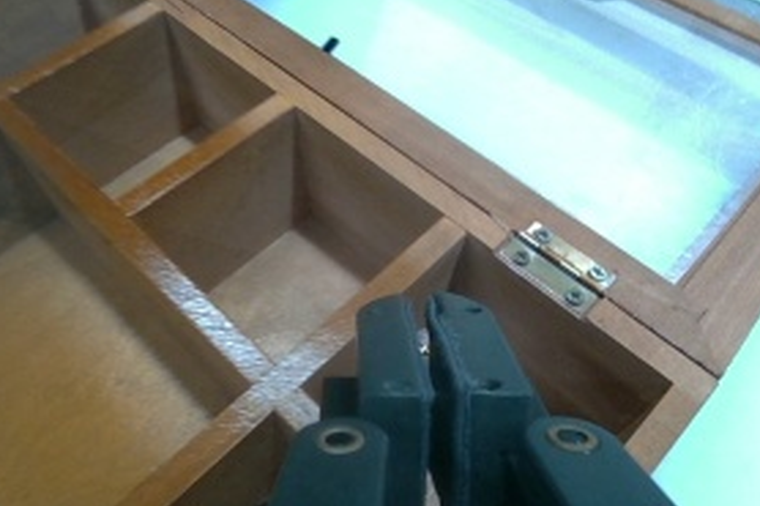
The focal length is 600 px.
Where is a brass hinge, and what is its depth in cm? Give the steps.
Position in the image: (564, 274)
Endpoints: (511, 234), (600, 298)
Apparent size = sqrt((600 - 511)**2 + (298 - 234)**2) = 110 px
True size ~ 2.5 cm
Depth = focal length * true size / apparent size = 600 * 2.5 / 110 = 13.6 cm
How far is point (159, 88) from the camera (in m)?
0.21
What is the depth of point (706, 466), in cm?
16.7
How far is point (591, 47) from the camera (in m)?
0.26
